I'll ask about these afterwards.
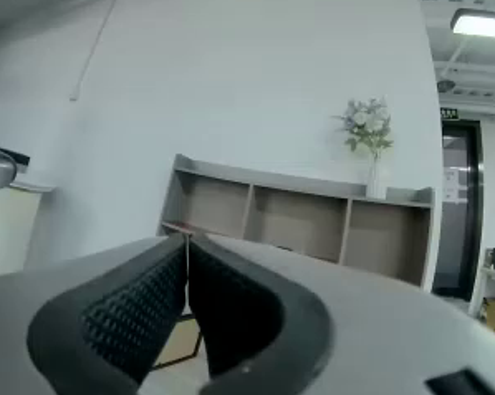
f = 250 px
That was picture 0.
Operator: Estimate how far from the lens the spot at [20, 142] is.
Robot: Approximately 155 cm.
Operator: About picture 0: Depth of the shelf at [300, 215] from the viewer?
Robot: I'd say 100 cm.
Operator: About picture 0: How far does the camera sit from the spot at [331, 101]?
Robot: Somewhere near 101 cm.
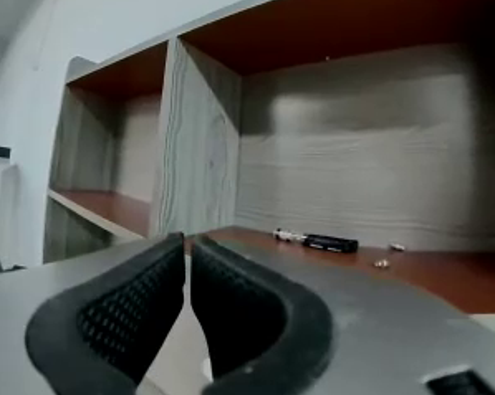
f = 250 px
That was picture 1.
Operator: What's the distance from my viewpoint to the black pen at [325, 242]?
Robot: Roughly 26 cm.
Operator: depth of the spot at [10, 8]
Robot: Roughly 165 cm.
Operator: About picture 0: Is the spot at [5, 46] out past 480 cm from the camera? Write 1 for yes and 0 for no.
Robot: 0
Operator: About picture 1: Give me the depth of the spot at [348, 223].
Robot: Roughly 28 cm from the viewpoint.
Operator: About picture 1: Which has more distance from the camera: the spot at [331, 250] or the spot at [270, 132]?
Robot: I'd go with the spot at [270, 132].
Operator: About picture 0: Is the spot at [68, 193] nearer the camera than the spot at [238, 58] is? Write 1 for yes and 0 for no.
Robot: 0
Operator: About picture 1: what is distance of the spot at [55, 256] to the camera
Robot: It's 46 cm away.
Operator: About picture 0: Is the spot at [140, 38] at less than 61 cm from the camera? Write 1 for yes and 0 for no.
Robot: 0
